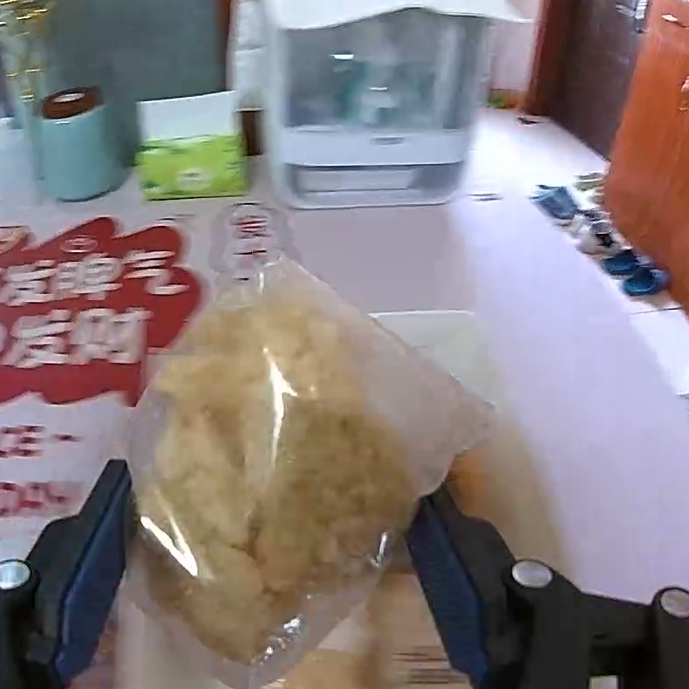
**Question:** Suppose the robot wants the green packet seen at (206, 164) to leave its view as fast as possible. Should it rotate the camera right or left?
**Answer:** right

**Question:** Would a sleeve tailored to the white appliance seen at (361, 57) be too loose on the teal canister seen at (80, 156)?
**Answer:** yes

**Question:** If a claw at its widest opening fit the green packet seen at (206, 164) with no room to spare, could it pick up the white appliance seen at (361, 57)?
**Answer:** no

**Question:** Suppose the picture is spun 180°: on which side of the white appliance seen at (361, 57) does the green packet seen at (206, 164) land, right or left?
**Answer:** right

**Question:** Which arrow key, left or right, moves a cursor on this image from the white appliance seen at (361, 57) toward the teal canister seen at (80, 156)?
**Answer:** left

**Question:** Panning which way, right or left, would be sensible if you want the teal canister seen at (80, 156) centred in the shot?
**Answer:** left

